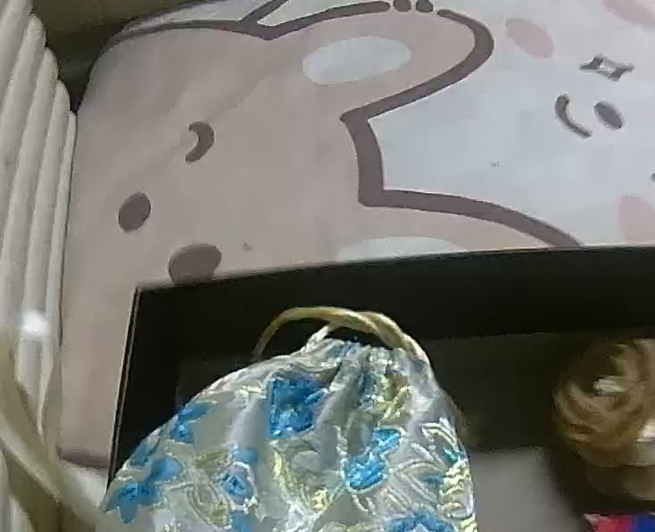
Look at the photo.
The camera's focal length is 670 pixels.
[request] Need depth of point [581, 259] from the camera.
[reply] 19.9cm
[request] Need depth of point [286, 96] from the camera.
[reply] 36.9cm
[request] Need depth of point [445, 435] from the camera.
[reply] 14.1cm
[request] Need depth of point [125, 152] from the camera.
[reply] 35.4cm
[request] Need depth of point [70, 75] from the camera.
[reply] 45.2cm
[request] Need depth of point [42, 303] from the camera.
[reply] 27.6cm
